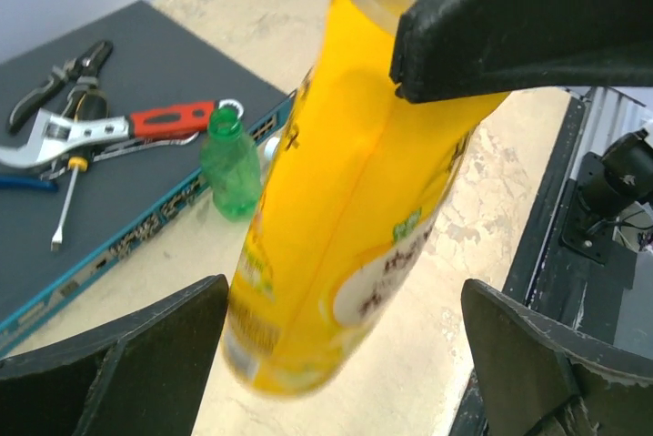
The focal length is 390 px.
Query: How far ahead of your fingertips is the small green plastic bottle @ <231, 166>, counting only the way the gripper faces?
Result: about 22.5 centimetres
Query: Is the orange-yellow plastic bottle @ <370, 152> within a radius of 5.7 centimetres around the gripper fingertips? Write 1 for yes and 0 for no.
Result: 0
Query: hmm, the small green plastic bottle @ <231, 166>... left of my hand or right?
Result: left
